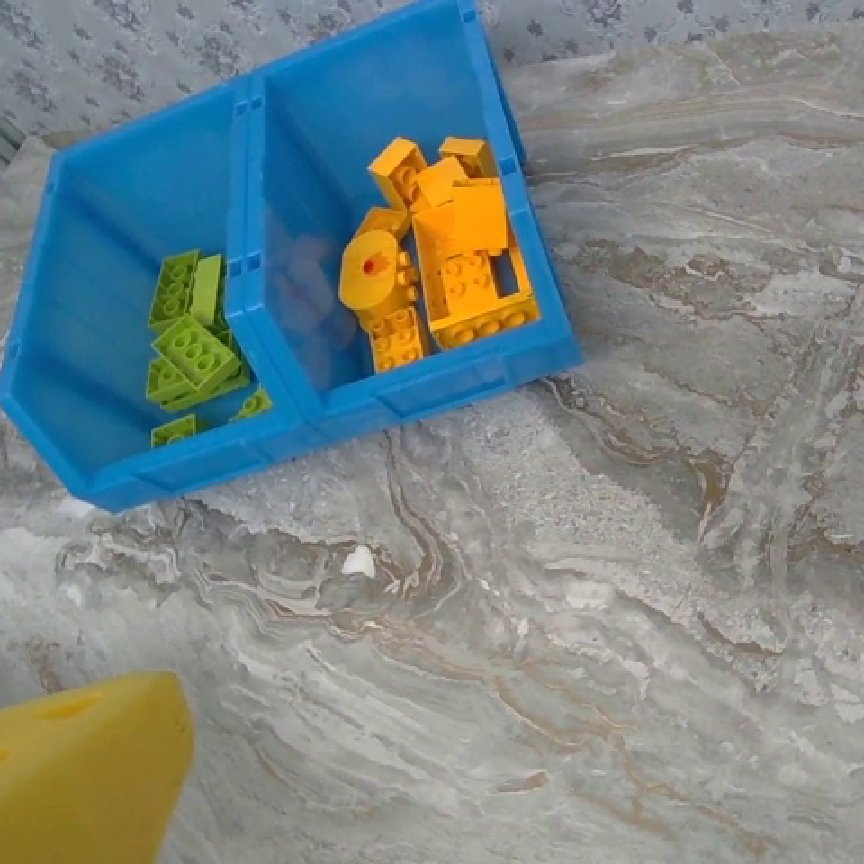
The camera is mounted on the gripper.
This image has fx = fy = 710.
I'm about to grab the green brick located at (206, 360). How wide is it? 30 millimetres
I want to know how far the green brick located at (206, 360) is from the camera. 450 millimetres
